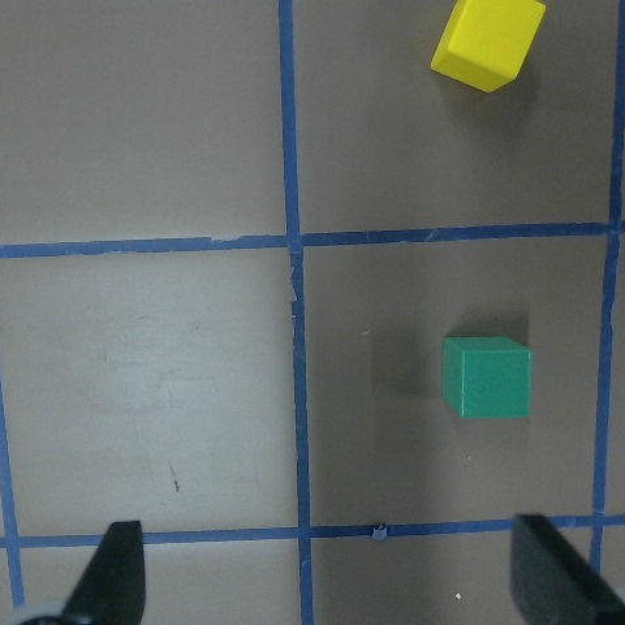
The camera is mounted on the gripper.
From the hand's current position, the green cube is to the right.
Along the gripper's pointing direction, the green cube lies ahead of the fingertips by 26.4 centimeters.
